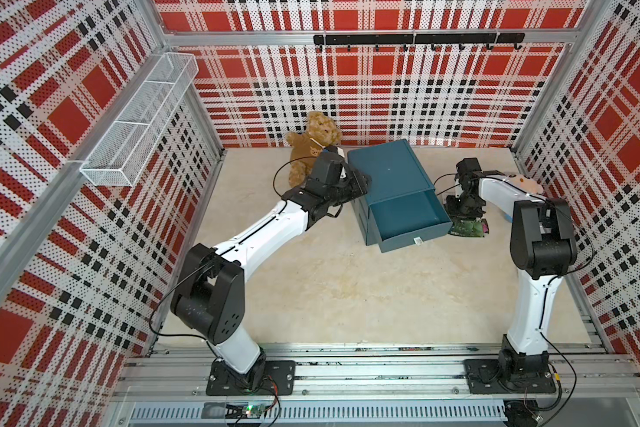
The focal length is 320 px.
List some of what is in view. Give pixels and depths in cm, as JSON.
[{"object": "teal drawer cabinet", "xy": [401, 203], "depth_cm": 81.1}, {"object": "aluminium base rail", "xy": [420, 386], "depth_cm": 74.1}, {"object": "pink plush doll blue body", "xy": [530, 187], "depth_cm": 104.3}, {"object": "brown teddy bear", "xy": [322, 131], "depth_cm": 111.7}]
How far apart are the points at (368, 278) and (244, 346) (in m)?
0.40
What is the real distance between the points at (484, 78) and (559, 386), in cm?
87.4
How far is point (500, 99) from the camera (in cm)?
111.7
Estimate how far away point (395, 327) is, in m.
0.82
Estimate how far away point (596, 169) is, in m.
0.88
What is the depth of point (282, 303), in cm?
86.2
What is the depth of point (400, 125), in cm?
123.2
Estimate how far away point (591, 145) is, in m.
0.90
